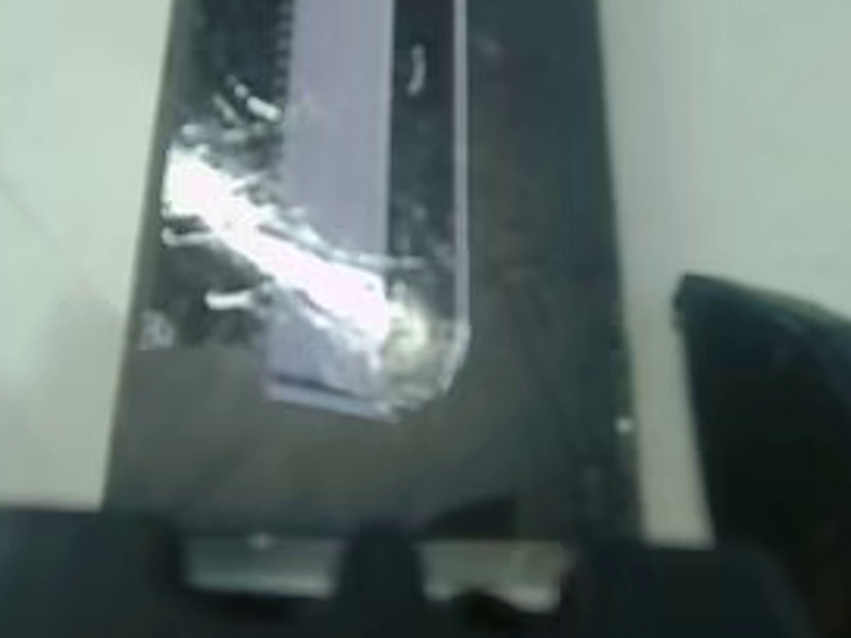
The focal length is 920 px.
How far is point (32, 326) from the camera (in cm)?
13.9
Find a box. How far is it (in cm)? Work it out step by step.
Pixel: (377, 317)
Endpoints: (154, 146), (605, 146)
Span in pixels = 605 - 154 = 451 px
True span ~ 5.3 cm
Depth = focal length * true span / span in pixels = 920 * 5.3 / 451 = 10.8 cm
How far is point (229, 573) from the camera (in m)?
0.052
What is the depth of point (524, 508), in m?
0.088
